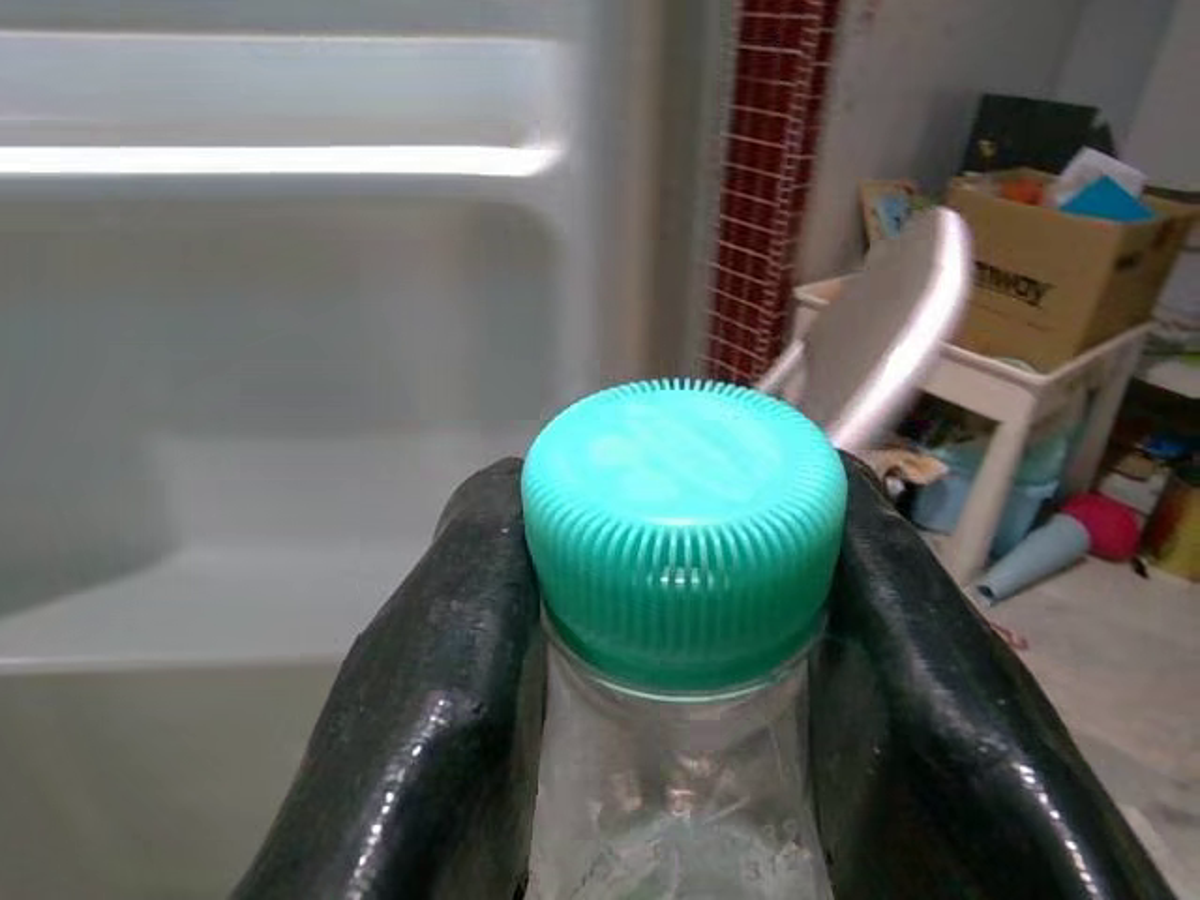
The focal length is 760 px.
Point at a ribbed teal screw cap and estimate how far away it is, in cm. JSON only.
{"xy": [685, 501], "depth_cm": 6.6}
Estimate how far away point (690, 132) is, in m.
0.247
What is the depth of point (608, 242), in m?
0.251
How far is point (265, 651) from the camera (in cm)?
34.6
